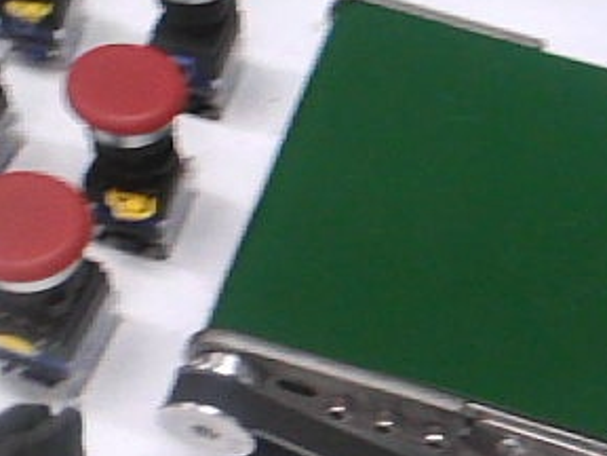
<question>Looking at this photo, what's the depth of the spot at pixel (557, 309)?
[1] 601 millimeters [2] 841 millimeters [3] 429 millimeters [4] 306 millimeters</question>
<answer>4</answer>
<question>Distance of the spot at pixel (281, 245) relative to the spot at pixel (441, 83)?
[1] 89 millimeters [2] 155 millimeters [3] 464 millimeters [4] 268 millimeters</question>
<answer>1</answer>
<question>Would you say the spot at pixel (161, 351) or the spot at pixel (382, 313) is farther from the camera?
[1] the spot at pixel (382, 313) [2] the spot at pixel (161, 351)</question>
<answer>2</answer>
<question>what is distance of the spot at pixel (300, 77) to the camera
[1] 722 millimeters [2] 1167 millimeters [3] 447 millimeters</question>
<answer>3</answer>
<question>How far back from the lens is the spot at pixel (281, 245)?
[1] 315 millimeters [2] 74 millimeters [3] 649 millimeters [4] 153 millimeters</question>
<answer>1</answer>
